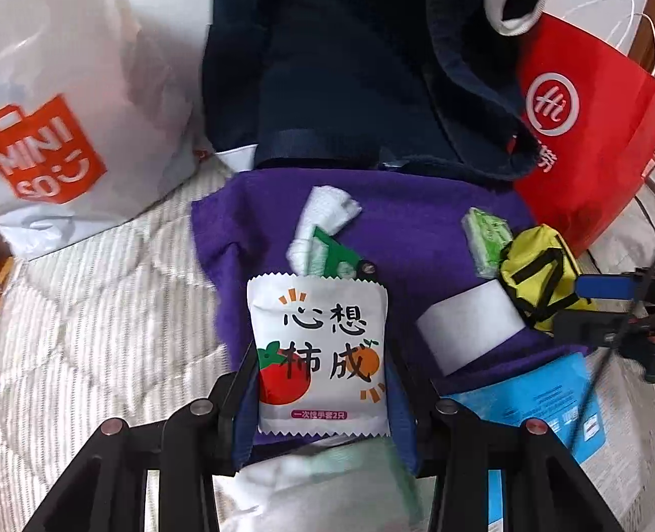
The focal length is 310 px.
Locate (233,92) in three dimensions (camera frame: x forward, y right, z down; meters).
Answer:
(0.256, -0.091, -0.169)

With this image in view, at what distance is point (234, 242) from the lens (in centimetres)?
21.3

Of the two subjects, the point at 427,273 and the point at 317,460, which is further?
the point at 427,273

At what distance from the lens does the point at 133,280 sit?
0.728 feet

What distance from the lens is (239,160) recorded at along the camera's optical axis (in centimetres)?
27.4

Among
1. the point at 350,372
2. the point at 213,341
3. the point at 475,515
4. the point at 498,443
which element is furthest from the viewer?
the point at 213,341

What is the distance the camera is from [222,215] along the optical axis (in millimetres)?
227

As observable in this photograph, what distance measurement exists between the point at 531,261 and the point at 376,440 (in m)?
0.20

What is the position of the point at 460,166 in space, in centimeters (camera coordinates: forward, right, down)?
(28.3, 13.5, -10.1)

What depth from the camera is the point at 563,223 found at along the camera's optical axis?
0.942 ft

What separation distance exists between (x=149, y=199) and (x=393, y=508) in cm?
32.3

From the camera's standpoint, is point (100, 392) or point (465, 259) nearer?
point (100, 392)

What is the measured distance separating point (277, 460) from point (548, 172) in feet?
1.32

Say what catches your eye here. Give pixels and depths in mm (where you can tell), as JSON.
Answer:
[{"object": "red paper bag", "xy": [595, 120]}, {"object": "white sachet", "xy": [317, 353], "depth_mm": 101}, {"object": "bed", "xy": [92, 322], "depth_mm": 193}, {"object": "white Miniso bag", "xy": [40, 111]}, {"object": "navy backpack", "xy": [352, 70], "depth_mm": 283}]

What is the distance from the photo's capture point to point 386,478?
15.9 cm

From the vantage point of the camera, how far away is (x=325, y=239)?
0.24 meters

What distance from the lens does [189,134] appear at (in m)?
0.28

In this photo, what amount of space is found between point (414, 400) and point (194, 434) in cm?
5.9
